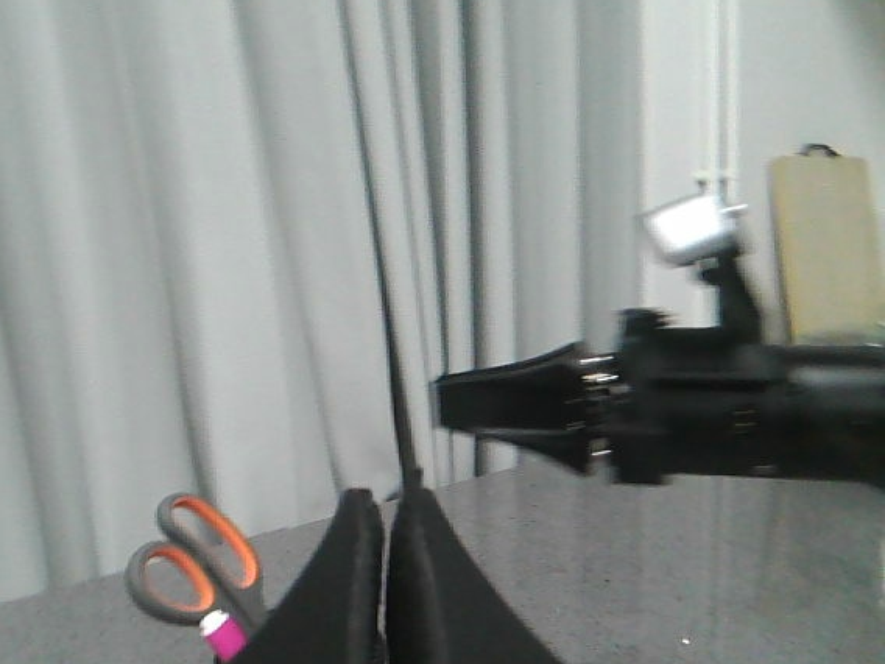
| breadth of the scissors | 3 in. |
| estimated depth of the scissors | 16 in. |
